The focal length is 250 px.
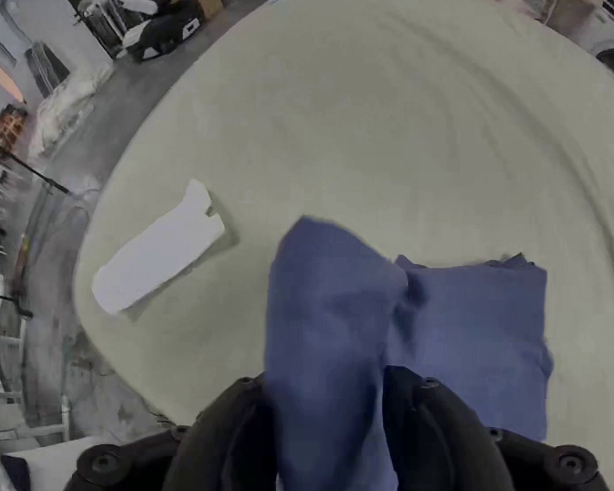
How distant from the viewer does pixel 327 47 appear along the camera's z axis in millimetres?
338

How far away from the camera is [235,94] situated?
0.343 meters

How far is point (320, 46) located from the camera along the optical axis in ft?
1.124

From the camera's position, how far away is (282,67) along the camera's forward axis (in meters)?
0.340

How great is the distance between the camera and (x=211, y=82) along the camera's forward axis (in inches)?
14.38

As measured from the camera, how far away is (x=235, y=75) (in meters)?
0.357

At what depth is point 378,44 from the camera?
32.1 centimetres

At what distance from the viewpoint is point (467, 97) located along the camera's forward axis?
282 mm

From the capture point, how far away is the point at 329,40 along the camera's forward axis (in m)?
0.343
